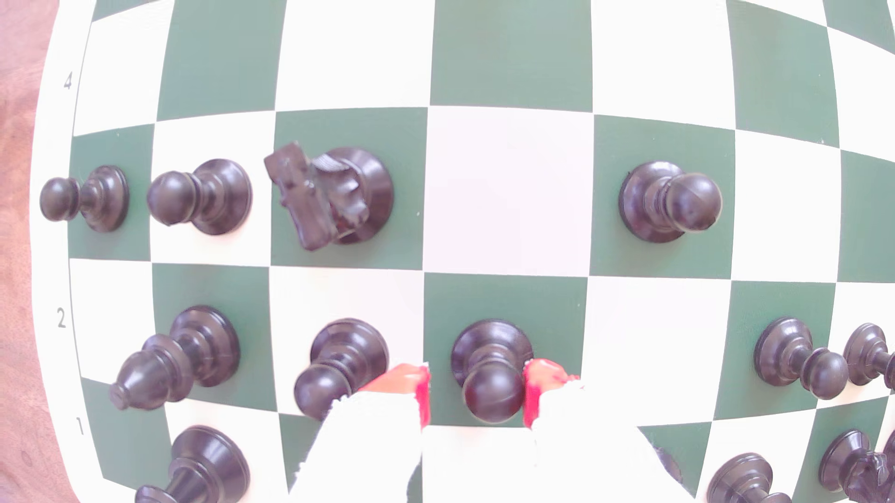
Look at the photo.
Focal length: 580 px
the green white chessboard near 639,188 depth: 12.1 cm
